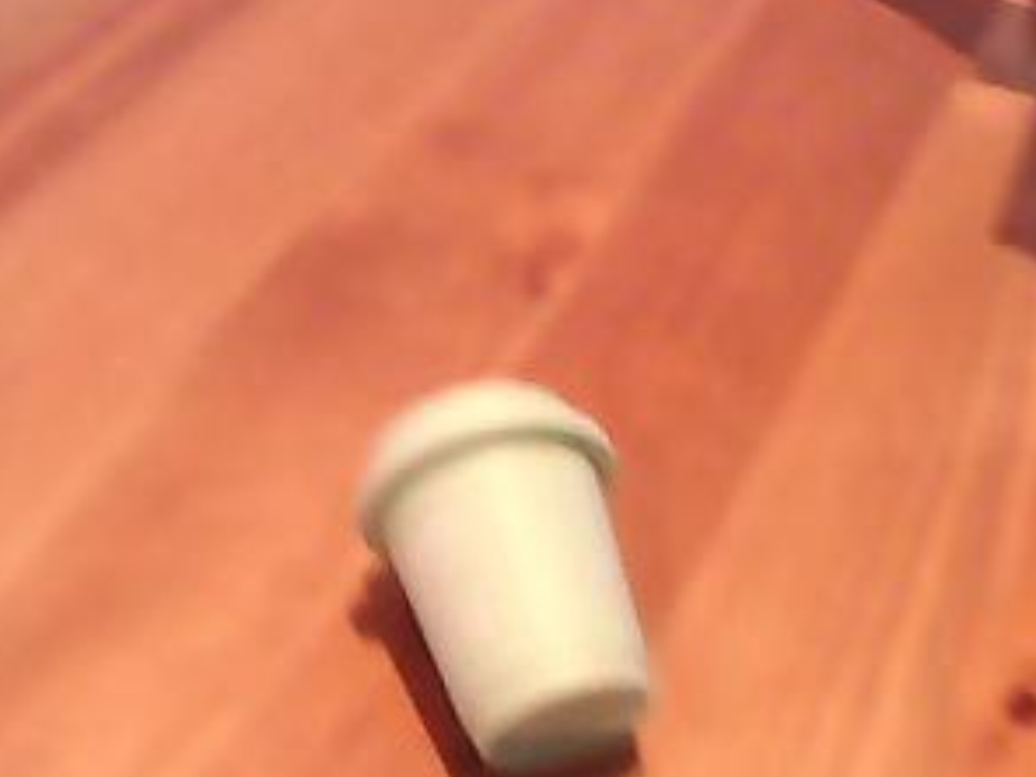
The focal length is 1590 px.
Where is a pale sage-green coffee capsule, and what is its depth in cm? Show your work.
Location: (502, 572)
Edges: (473, 382), (532, 776)
Size in pixels = sqrt((532 - 473)**2 + (776 - 382)**2) = 398 px
Real size ~ 5.3 cm
Distance from the camera = focal length * real size / size in pixels = 1590 * 5.3 / 398 = 21.2 cm
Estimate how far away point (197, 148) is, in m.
0.301
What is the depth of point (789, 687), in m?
0.228
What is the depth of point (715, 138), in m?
0.318
